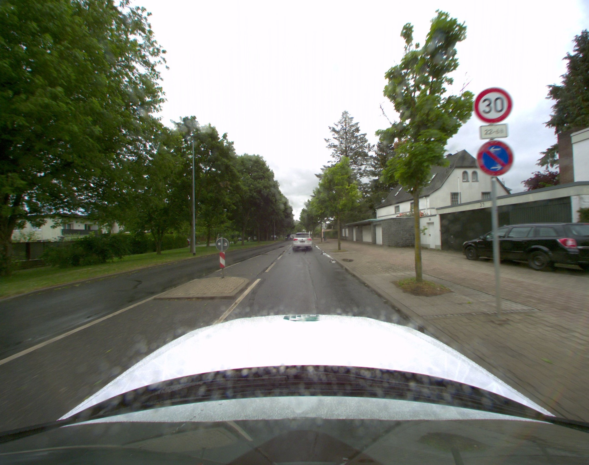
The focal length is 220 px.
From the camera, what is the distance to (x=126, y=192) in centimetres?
1202

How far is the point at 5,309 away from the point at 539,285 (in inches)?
465

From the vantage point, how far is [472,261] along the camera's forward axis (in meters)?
8.88

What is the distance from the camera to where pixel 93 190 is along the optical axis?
1192 cm

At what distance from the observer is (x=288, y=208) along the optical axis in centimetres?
5230

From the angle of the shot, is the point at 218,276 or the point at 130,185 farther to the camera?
the point at 130,185

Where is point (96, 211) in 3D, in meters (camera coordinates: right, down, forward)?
(-15.10, -1.46, 16.50)

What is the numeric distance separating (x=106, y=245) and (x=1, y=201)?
6.14 metres

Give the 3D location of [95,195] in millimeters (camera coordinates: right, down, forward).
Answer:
(-10948, -1907, 11882)

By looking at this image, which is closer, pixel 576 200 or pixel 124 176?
pixel 576 200

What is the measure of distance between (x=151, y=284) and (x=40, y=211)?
1117 centimetres

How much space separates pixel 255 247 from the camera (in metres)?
24.9

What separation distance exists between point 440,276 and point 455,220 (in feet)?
31.1

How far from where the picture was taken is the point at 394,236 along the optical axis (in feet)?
58.2

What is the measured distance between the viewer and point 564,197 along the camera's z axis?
821cm

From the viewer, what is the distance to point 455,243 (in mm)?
14213

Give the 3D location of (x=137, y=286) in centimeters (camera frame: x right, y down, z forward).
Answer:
(-471, 160, 645)

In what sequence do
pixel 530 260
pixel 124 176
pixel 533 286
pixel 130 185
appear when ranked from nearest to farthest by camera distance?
pixel 533 286
pixel 530 260
pixel 124 176
pixel 130 185

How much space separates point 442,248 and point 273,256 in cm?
1188

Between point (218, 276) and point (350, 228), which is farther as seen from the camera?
point (350, 228)

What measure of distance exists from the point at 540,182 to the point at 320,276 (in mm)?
24045

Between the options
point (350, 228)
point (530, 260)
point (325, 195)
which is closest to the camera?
point (530, 260)

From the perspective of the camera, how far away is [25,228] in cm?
1236
